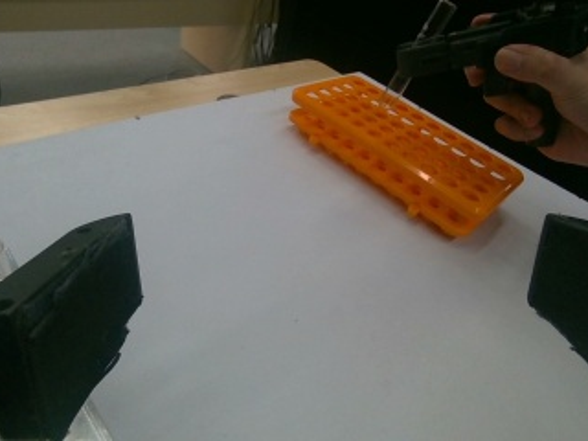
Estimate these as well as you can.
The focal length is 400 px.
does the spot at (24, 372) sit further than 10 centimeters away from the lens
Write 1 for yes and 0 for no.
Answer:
0
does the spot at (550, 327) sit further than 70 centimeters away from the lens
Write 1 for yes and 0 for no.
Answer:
0
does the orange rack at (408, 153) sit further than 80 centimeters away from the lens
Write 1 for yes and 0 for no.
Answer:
0
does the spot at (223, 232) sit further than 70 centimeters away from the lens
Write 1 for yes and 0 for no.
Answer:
0
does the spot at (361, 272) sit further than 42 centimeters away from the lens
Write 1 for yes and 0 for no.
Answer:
0
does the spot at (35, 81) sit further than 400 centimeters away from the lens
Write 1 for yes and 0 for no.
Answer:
0
